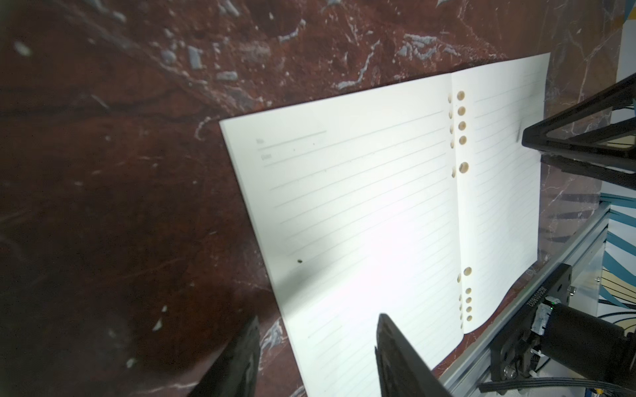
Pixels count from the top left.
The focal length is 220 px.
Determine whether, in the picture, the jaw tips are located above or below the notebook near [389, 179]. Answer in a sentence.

The jaw tips appear below the notebook near [389, 179] in the picture.

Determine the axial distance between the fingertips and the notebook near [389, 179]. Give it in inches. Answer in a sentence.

Ignoring sideways offset, the notebook near [389, 179] is ahead of the fingertips along the gripper's pointing direction by 2.6 inches.

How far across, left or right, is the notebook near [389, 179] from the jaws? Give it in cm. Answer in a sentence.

Taken left-right from the claw, the notebook near [389, 179] is located 4.5 centimetres right.

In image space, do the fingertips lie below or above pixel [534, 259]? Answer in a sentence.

In the picture, the fingertips are below pixel [534, 259].

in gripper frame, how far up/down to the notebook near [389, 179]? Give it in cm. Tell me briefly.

Go 3.5 centimetres up.

